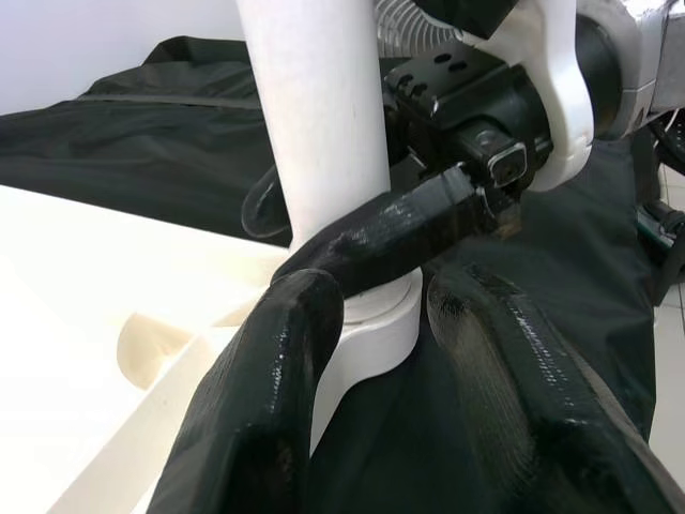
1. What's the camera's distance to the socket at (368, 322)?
In this image, the depth of the socket at (368, 322) is roughly 165 millimetres.
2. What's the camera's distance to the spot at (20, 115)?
In this image, the depth of the spot at (20, 115) is roughly 444 millimetres.
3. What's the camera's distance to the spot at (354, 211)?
In this image, the depth of the spot at (354, 211) is roughly 129 millimetres.
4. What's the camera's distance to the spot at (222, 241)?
In this image, the depth of the spot at (222, 241) is roughly 194 millimetres.
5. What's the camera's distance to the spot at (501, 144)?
In this image, the depth of the spot at (501, 144) is roughly 124 millimetres.
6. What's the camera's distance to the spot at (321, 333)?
In this image, the depth of the spot at (321, 333) is roughly 87 millimetres.
